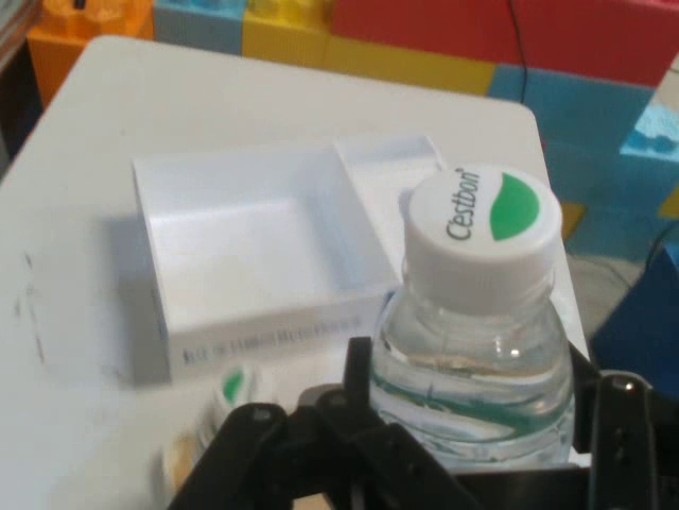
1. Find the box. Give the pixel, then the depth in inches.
x=265, y=256, 25.0 in
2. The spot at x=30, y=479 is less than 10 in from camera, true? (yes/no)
no
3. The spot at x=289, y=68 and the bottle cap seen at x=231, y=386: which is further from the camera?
spot at x=289, y=68
